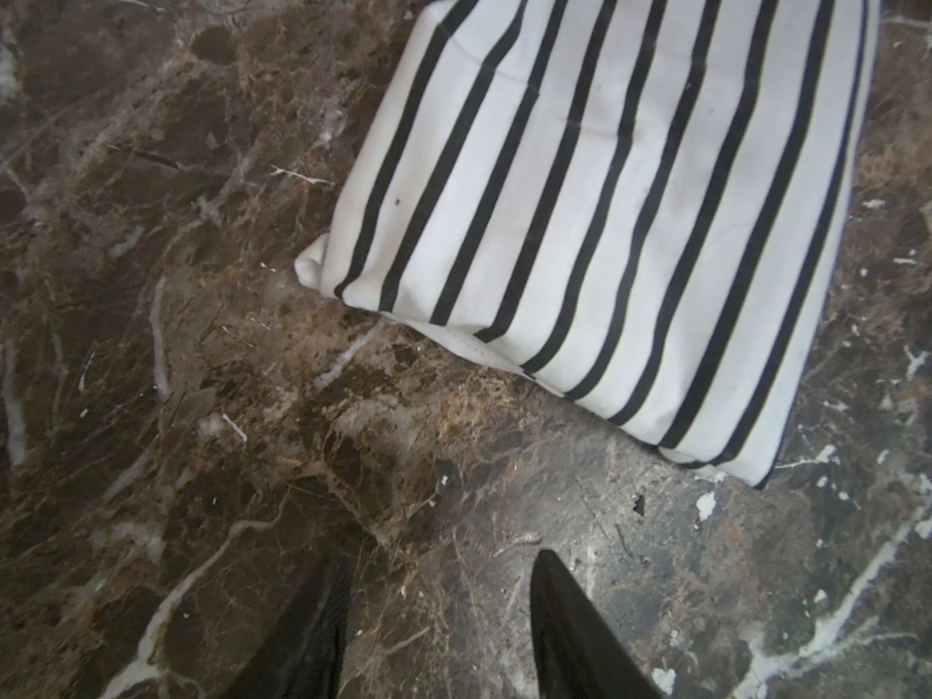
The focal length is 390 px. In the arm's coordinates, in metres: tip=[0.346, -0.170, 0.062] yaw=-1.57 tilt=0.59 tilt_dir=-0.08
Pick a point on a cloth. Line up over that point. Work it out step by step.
Cloth: pixel (593, 205)
Spot straight below the gripper: (432, 510)
Offset right in the picture ≈ 0.055 m
Offset up in the picture ≈ 0.100 m
Picture right, in the arm's axes = (cos(yaw), sin(yaw)) = (cos(-1.57), sin(-1.57)) = (0.001, -1.000)
Picture up, in the arm's axes = (-sin(yaw), cos(yaw)) = (1.000, 0.001)
Move = offset right × picture right + offset up × picture up = 0.055 × (0.001, -1.000) + 0.100 × (1.000, 0.001) = (0.100, -0.055) m
New position = tip + move = (0.346, -0.170) + (0.100, -0.055) = (0.446, -0.225) m
Length of the move = √(0.100² + (-0.055)²) = 0.114 m
Lined up already (within 0.02 m)? 0.114 ≥ 0.02, so no
